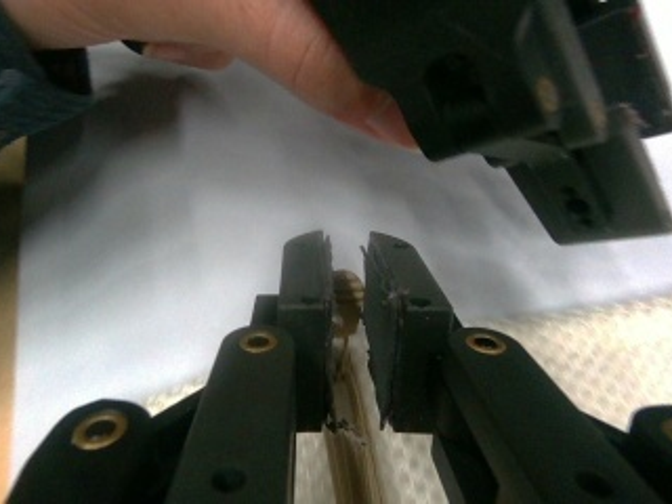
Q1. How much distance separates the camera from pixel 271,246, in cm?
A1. 14.0

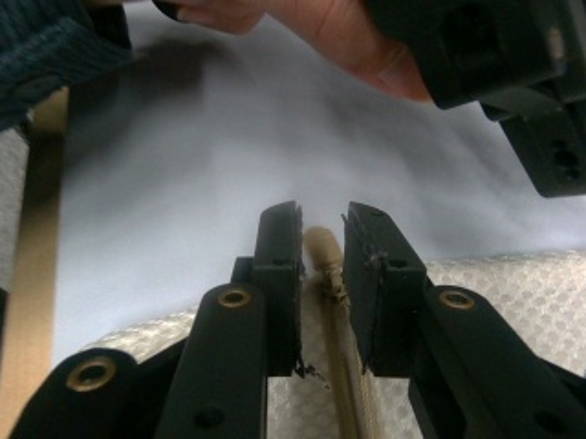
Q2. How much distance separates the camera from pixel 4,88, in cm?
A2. 8.8

